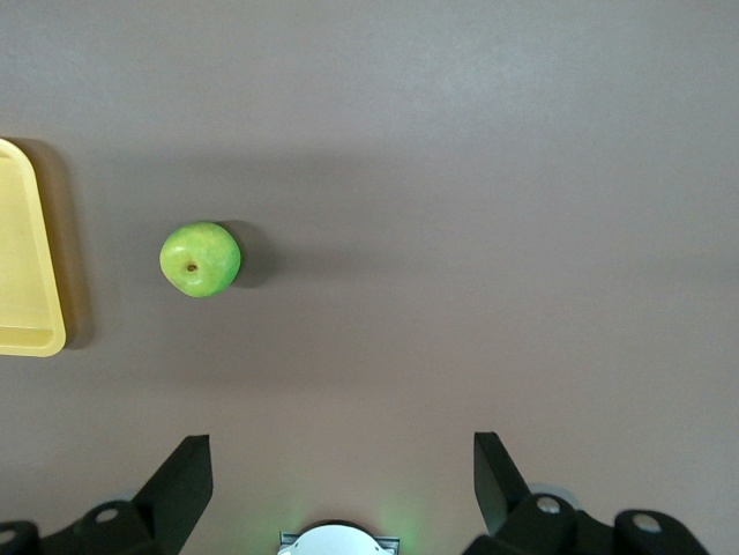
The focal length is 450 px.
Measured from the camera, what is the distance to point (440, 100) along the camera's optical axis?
466 millimetres

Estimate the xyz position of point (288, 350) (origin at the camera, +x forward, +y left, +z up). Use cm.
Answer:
(57.5, 10.8, -9.2)

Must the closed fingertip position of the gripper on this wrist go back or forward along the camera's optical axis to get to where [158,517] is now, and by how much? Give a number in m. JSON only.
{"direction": "back", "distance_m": 0.049}

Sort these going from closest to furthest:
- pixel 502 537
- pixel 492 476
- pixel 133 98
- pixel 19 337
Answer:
pixel 502 537
pixel 492 476
pixel 133 98
pixel 19 337

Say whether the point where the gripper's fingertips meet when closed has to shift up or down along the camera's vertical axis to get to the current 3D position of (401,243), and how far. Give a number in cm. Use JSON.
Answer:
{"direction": "up", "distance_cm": 10.2}

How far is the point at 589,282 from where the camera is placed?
53.1cm

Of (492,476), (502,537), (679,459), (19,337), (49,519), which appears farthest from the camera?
(49,519)

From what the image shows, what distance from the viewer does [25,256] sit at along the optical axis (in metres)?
0.535

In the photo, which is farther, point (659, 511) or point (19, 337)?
point (659, 511)

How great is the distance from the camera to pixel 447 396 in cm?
59.1

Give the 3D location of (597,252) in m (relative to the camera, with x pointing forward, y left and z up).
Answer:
(0.518, -0.262, 0.031)

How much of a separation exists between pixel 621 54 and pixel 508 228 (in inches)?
8.02

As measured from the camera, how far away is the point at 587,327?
55.2 centimetres

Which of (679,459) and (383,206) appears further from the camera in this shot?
(679,459)

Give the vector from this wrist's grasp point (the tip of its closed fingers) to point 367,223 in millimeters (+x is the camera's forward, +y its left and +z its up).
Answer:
(351, -6, 124)

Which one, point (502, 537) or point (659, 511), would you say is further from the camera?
point (659, 511)

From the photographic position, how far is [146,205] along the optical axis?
1.689 feet

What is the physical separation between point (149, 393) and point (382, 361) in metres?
0.322

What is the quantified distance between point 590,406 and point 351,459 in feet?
1.097

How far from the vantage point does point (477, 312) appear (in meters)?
0.549

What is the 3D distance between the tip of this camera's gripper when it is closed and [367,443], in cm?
48.9

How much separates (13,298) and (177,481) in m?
0.588

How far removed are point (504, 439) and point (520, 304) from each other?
204mm

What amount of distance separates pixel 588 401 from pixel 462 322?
0.209 meters

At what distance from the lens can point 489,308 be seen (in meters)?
0.546

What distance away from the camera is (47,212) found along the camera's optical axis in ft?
1.708

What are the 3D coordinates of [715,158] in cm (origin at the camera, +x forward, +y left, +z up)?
(47.8, -37.0, 13.0)
